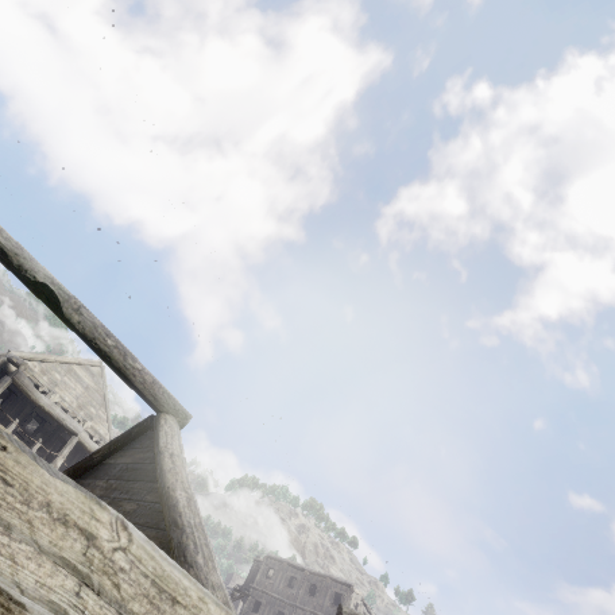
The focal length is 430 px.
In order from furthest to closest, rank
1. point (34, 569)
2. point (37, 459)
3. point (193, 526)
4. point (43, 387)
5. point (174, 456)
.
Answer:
1. point (43, 387)
2. point (174, 456)
3. point (193, 526)
4. point (37, 459)
5. point (34, 569)

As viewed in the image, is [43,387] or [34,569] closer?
[34,569]

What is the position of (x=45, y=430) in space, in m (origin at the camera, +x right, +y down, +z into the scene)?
(-13.64, 6.28, 22.00)

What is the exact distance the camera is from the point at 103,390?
996 inches

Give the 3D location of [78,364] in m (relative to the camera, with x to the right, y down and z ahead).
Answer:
(-13.15, 3.19, 24.06)

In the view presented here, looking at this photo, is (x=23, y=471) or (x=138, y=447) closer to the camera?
(x=23, y=471)

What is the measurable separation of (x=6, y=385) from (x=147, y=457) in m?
15.7

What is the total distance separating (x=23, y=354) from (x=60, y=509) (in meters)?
22.8

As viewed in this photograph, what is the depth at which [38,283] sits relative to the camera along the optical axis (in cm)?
726

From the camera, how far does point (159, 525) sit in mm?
5405

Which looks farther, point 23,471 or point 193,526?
point 193,526

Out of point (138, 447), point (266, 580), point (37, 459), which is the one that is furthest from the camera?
point (266, 580)

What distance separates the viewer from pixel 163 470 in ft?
19.9

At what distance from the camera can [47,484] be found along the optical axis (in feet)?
9.14

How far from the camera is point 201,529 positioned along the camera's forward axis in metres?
4.84

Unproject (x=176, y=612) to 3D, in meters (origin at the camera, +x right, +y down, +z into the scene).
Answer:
(-0.94, 2.09, 3.17)

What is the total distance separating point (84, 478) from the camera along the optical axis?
27.0ft

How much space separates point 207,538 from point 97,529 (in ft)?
6.59

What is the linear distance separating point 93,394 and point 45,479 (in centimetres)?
2486

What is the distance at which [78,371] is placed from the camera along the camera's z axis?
79.0ft

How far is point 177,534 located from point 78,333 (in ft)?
14.5

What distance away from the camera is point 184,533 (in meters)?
4.66

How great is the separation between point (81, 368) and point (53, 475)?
24343 mm
